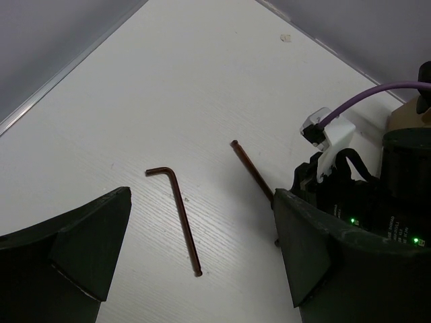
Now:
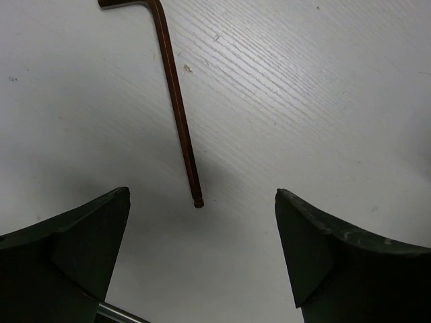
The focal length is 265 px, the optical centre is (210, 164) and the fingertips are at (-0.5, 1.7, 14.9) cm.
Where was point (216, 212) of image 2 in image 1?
[209, 279]
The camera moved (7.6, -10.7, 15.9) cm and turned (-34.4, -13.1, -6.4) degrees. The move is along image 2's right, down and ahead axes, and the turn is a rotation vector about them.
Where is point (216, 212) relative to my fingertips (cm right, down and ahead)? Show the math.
In image 1: (209, 279)
Lens distortion: small
Corrected for the turn = (209, 279) rotated by (34.4, 13.1, 6.4) degrees = (267, 116)
Parallax in y = 116 - 212 = -96 px
Pixels from centre = 116 - 164 = -48 px
Depth = (focal length * move down - pixels from centre * move ahead) / parallax = (265 * (-10.7) - (-48) * 15.9) / (-96) = (-2835.5 - (-763.2)) / (-96) = -2072.3 / (-96) = 21.6 cm
Right of the camera = (x - centre x) * depth / focal length = (216 - 210) * 21.6 / 265 = 0.5 cm
Down from the camera = (y - centre y) * depth / focal length = (212 - 164) * 21.6 / 265 = 3.9 cm
From the fingertips = (right, down, depth) - fingertips = (0.5, 3.9, 21.6) - (-0.5, 1.7, 14.9) = (1.0, 2.2, 6.7) cm
If I closed now, would that point be between the fingertips? no
